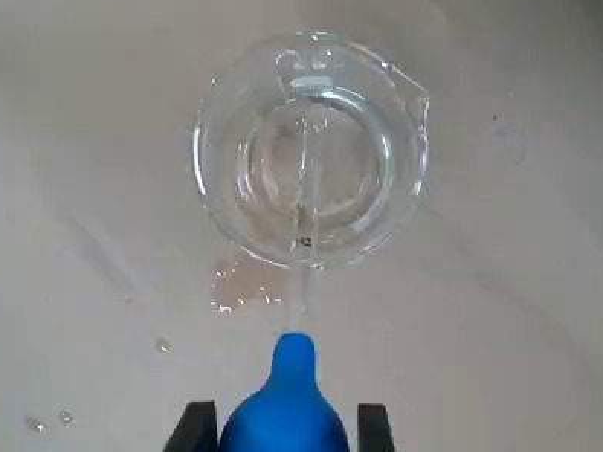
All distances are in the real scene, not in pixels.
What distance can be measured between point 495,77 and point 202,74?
17.1 cm

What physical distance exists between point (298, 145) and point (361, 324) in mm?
111

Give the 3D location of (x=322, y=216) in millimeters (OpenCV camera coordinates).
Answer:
(13, -6, 345)

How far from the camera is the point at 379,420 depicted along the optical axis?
0.448ft

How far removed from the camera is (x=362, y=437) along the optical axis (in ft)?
0.421

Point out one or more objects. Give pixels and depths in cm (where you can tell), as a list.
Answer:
- pipette (286, 426): 15.1 cm
- beaker (309, 151)

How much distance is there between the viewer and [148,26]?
34.7cm

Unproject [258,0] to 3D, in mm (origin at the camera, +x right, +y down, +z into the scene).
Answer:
(-25, -131, 343)

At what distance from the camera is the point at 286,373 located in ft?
0.549

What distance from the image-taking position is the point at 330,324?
0.349 metres

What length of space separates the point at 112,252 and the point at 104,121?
77 mm

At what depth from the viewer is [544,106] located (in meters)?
0.338

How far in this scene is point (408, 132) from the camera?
342 mm

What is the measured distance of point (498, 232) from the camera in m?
0.342

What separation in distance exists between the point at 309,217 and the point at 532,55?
0.160 metres
